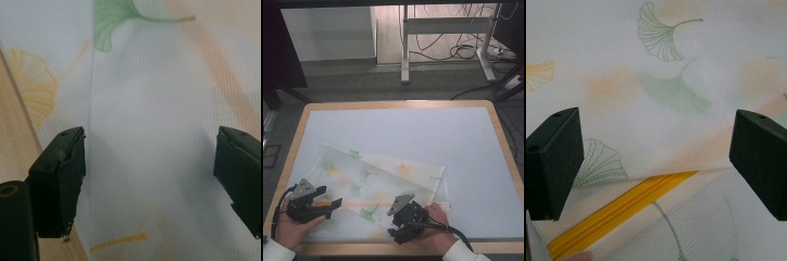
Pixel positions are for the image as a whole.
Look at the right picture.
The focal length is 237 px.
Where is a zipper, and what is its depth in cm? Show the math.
Location: (623, 209)
Edges: (615, 200), (626, 218)
Apparent size = √((626 - 615)² + (218 - 200)²) = 21 px
Physical size ≈ 1.1 cm
Distance from the camera = focal length × physical size / apparent size = 237 × 1.1 / 21 = 12.4 cm
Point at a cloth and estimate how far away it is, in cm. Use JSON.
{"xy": [672, 82], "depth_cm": 17.9}
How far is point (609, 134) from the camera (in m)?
0.147
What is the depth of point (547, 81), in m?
0.165
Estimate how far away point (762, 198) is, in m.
0.084
